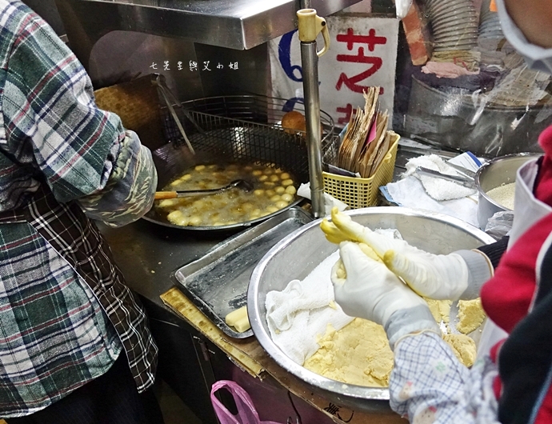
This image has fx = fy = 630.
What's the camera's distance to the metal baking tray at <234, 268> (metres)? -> 1.42 m
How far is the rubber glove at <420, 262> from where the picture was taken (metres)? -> 1.02 m
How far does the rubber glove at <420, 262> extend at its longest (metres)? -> 0.28 m
